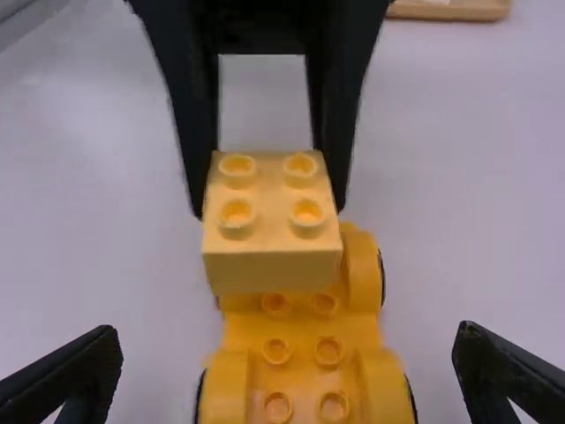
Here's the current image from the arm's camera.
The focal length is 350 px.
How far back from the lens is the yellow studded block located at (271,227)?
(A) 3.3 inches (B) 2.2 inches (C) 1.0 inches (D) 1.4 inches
A
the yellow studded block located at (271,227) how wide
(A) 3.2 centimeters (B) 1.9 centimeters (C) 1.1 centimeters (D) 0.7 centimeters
A
